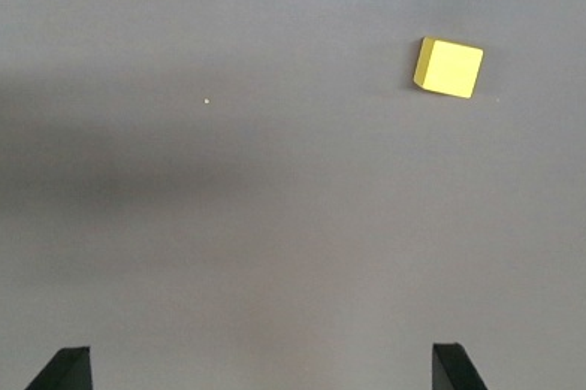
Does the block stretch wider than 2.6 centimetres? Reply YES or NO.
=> YES
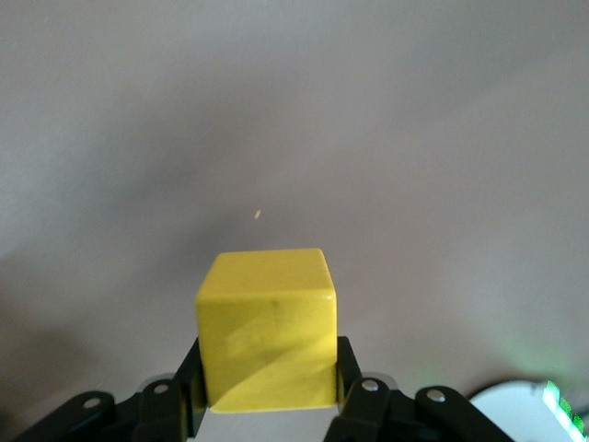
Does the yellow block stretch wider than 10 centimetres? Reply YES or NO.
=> NO
